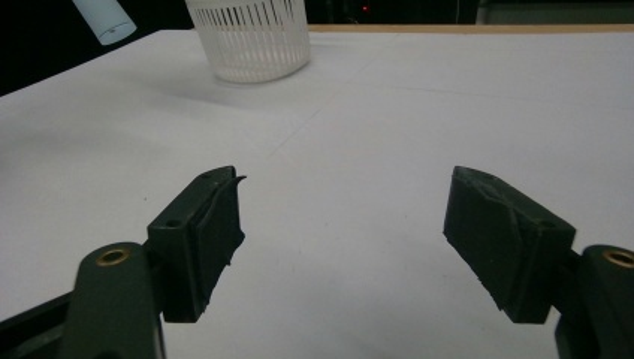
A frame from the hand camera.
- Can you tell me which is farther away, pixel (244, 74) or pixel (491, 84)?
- Pixel (244, 74).
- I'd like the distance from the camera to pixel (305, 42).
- 0.361 m.
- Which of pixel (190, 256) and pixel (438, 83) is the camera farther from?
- Pixel (438, 83).
